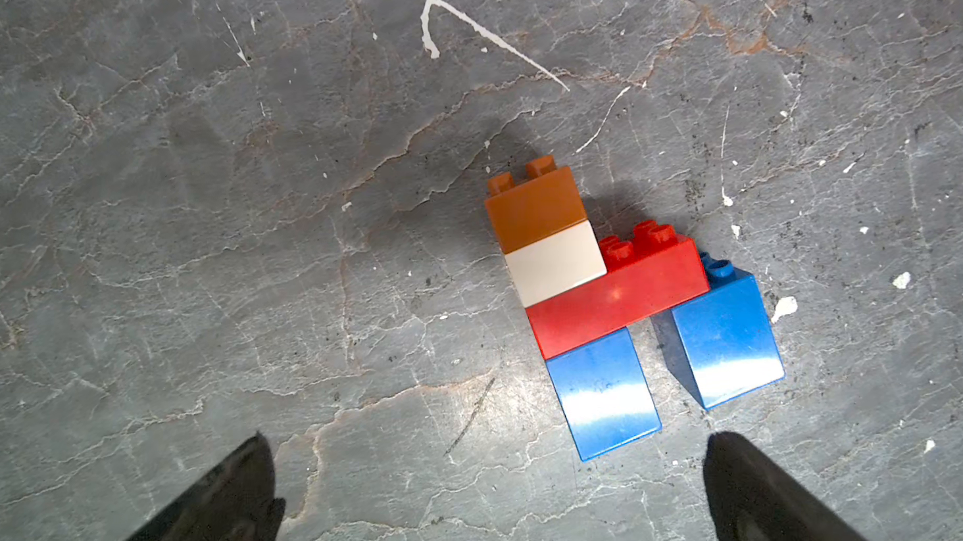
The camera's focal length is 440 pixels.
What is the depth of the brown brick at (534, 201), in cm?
14.8
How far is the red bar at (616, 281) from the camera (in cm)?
15.1
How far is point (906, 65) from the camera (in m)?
0.179
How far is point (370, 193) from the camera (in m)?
0.180
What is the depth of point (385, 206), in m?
0.180
